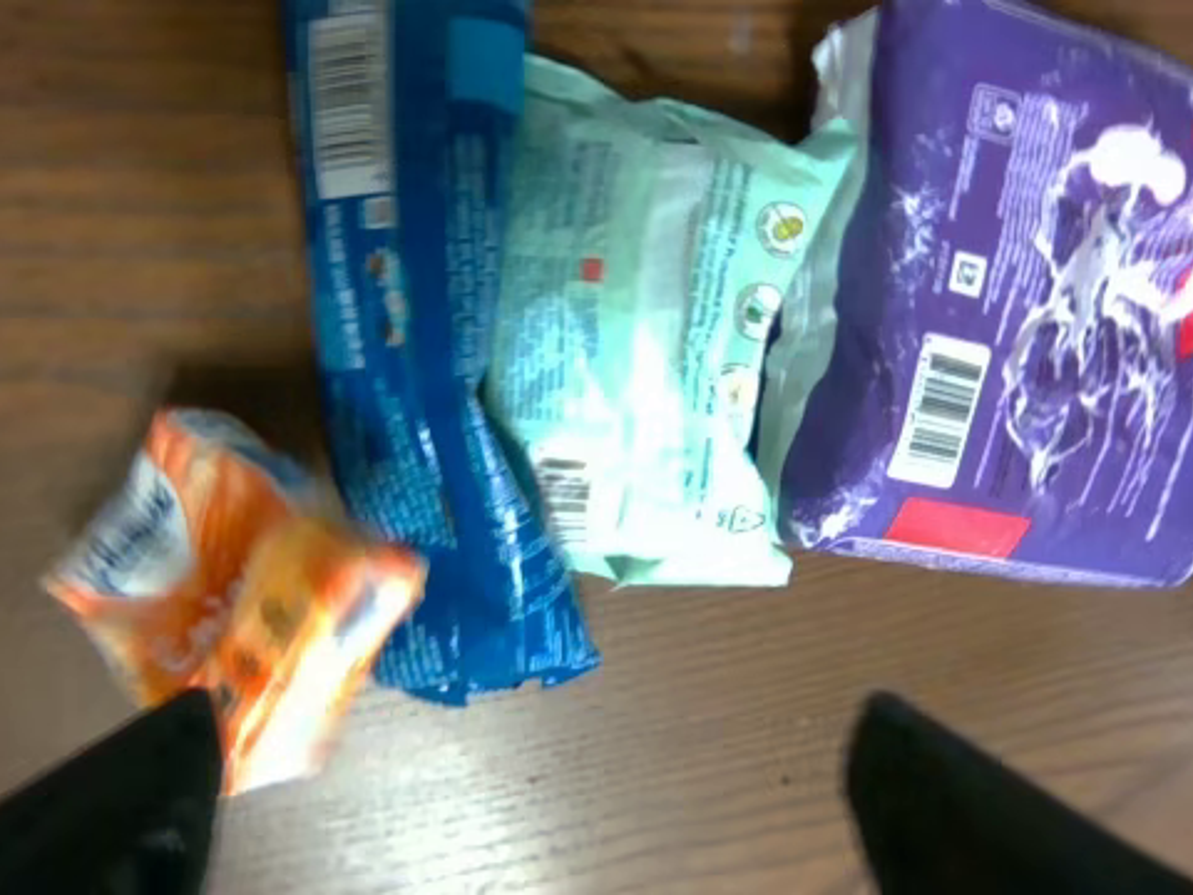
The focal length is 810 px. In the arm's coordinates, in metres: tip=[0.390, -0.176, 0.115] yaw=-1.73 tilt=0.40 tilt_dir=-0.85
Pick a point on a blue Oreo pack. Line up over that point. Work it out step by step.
Blue Oreo pack: at (406, 65)
Going straight down, the gripper lands at: (417, 530)
Offset right in the picture ≈ -0.003 m
Offset up in the picture ≈ 0.099 m
Picture right, in the arm's axes = (cos(yaw), sin(yaw)) = (cos(-1.73), sin(-1.73)) = (-0.159, -0.987)
Picture up, in the arm's axes = (-sin(yaw), cos(yaw)) = (0.987, -0.159)
Move = offset right × picture right + offset up × picture up = -0.003 × (-0.159, -0.987) + 0.099 × (0.987, -0.159) = (0.098, -0.013) m
Goal = tip + move = (0.390, -0.176) + (0.098, -0.013) = (0.488, -0.189) m
Distance to move = √(0.098² + (-0.013)²) = 0.099 m
Already lined up (within 0.02 m)? 0.099 ≥ 0.02, so no
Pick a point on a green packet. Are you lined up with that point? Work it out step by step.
Green packet: at (664, 202)
Going straight down, the gripper lands at: (417, 530)
Offset right in the picture ≈ 0.053 m
Offset up in the picture ≈ 0.074 m
Picture right, in the arm's axes = (cos(yaw), sin(yaw)) = (cos(-1.73), sin(-1.73)) = (-0.159, -0.987)
Picture up, in the arm's axes = (-sin(yaw), cos(yaw)) = (0.987, -0.159)
Move = offset right × picture right + offset up × picture up = 0.053 × (-0.159, -0.987) + 0.074 × (0.987, -0.159) = (0.065, -0.064) m
Goal = tip + move = (0.390, -0.176) + (0.065, -0.064) = (0.455, -0.240) m
Distance to move = √(0.065² + (-0.064)²) = 0.091 m
Lined up (within 0.02 m)? 0.091 ≥ 0.02, so no
